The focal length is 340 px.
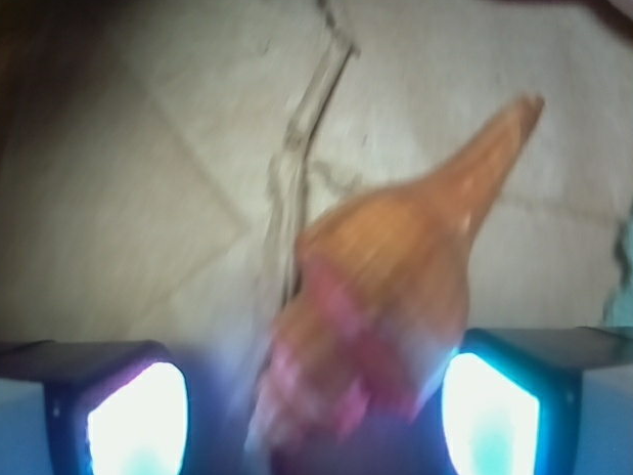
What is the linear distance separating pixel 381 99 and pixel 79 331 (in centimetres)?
9.3

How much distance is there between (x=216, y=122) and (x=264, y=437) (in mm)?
74

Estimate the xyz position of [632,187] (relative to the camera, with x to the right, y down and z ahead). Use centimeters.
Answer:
(6.9, -1.1, 7.0)

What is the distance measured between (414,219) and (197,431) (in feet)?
0.224

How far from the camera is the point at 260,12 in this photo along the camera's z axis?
0.270 feet

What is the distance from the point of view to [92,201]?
0.270ft

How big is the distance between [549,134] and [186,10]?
9.4 cm

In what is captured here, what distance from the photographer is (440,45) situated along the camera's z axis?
7.7 centimetres

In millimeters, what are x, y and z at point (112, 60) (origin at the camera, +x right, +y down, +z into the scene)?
(-55, -48, 86)

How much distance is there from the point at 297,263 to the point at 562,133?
0.065 meters

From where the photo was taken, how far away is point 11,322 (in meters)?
0.082

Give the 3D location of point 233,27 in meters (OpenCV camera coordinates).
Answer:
(-0.021, -0.053, 0.083)

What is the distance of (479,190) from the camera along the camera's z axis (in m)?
0.073

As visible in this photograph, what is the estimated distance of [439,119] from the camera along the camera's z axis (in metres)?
0.076

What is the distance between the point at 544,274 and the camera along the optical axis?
0.230 ft

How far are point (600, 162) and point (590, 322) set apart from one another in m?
0.035

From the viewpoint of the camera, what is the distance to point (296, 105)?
79 mm

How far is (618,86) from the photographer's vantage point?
0.236 feet
